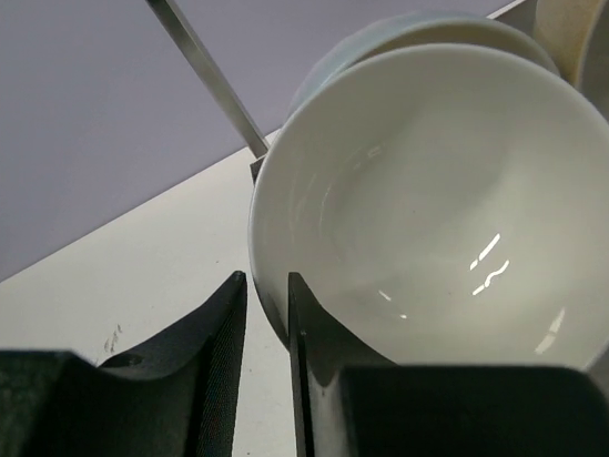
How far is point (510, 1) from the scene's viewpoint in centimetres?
38.4

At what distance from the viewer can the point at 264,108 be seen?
0.416 meters

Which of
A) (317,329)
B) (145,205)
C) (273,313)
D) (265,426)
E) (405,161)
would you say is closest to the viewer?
(317,329)

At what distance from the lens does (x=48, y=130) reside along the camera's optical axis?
0.395 metres

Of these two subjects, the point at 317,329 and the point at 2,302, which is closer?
the point at 317,329

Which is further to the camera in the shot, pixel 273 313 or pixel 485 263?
pixel 485 263

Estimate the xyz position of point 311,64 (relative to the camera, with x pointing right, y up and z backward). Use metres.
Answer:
(0.006, 0.148, -0.394)

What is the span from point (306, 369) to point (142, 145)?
1.315ft

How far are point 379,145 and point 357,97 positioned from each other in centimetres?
2.5

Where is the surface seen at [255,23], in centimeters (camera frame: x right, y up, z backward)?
(-4.1, 17.2, -36.3)

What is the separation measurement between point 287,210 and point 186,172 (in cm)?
31.3

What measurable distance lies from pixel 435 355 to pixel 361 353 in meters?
0.103

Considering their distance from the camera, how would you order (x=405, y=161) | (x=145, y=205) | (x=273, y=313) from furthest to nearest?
1. (x=145, y=205)
2. (x=405, y=161)
3. (x=273, y=313)

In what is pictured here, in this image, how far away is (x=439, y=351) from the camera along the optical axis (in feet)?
0.569

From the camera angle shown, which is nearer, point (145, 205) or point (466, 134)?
point (466, 134)

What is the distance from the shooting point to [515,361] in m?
0.159

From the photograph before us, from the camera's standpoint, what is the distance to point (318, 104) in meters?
0.152

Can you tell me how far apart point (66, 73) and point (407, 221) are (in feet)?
1.097

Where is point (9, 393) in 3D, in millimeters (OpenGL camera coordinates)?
(-23, -13, -32)

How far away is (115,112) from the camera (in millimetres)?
395

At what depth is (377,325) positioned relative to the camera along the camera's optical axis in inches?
7.12

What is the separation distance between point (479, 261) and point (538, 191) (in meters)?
0.035

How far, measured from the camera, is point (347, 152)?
17.1 centimetres
